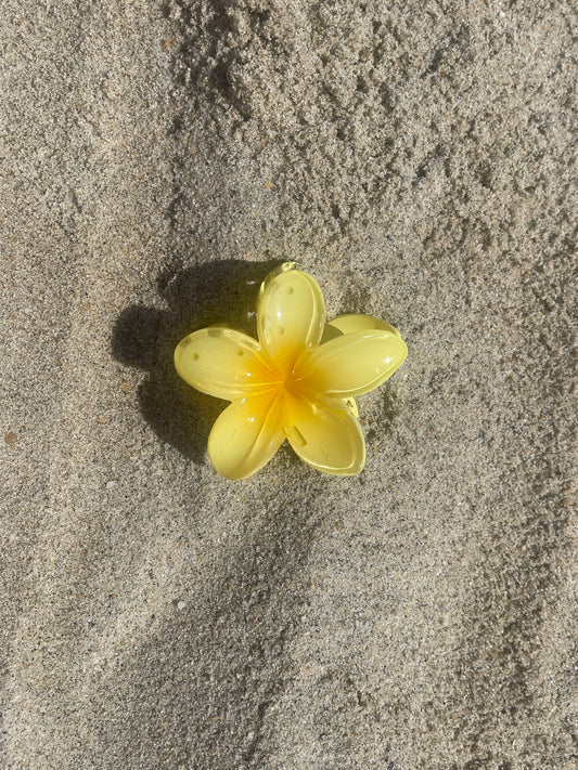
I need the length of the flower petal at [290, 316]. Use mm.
35 millimeters.
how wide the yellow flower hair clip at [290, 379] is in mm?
70 millimeters.
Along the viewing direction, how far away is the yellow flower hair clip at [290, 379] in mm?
267 millimeters.
